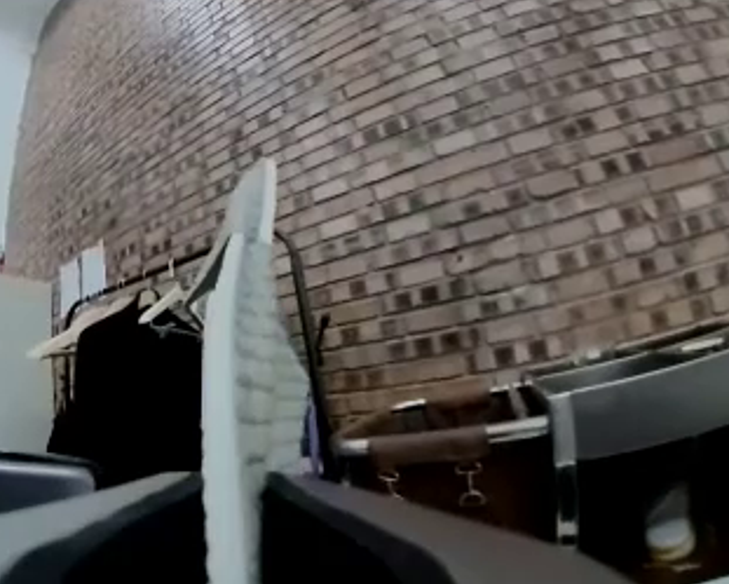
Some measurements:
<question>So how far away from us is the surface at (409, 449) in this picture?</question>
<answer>~0.46 meters</answer>
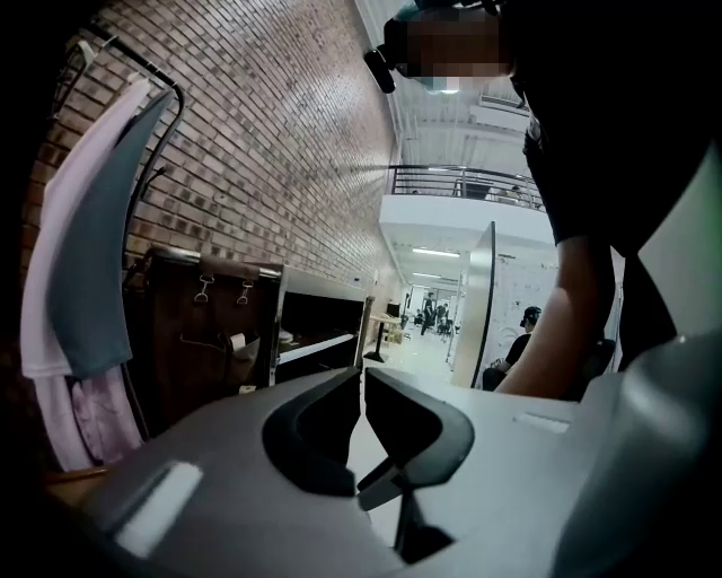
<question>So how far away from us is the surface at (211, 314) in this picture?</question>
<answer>~0.32 meters</answer>
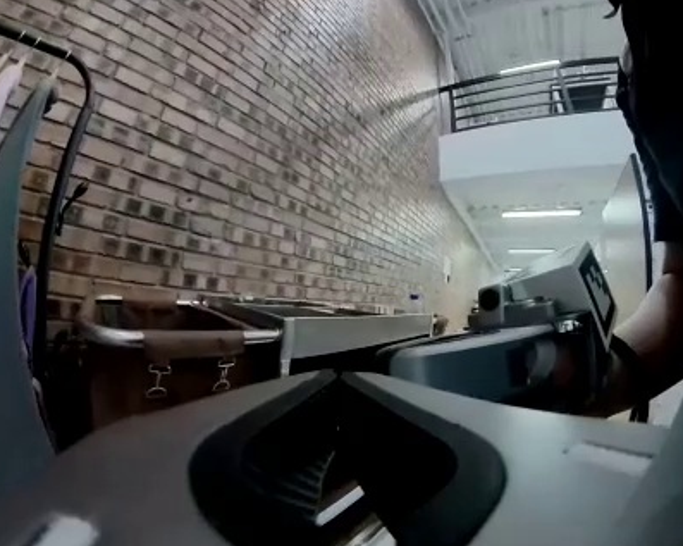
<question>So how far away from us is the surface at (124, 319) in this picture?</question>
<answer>~0.57 meters</answer>
